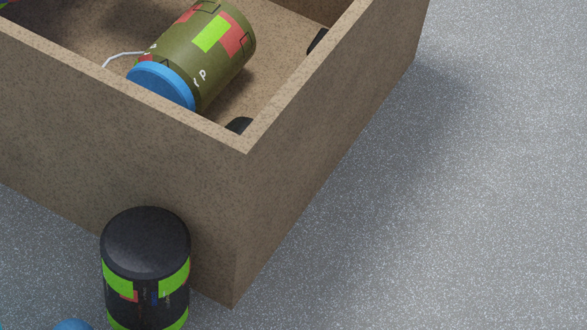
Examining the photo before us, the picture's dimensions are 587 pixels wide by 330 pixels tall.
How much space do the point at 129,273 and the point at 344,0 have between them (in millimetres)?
465

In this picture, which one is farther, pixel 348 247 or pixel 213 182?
pixel 348 247

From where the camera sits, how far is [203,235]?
2.668 feet

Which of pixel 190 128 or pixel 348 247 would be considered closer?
pixel 190 128

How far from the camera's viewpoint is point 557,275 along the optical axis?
935mm

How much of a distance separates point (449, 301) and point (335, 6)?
0.381 meters

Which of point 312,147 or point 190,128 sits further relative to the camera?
point 312,147

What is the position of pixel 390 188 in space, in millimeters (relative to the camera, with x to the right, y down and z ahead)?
(99, 24, 986)

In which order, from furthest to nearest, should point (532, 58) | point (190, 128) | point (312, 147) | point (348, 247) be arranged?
point (532, 58), point (348, 247), point (312, 147), point (190, 128)

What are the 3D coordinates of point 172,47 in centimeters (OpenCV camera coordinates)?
(-12.1, -11.8, 96.1)

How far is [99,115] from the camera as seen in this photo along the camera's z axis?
0.773 meters

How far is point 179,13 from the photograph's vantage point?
112.0cm

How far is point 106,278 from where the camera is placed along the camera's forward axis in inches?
31.09

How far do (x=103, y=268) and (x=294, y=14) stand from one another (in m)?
0.467

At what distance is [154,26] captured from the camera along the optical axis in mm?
1101

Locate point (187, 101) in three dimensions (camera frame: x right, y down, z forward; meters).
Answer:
(-0.105, -0.063, 0.951)

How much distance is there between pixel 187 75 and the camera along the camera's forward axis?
950 millimetres

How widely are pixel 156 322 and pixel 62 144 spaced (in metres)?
0.174

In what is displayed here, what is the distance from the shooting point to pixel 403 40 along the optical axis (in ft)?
3.340

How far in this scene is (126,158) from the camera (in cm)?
79.4

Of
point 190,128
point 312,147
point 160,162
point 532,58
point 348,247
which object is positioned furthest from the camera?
point 532,58

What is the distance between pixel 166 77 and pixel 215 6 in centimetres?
11.3
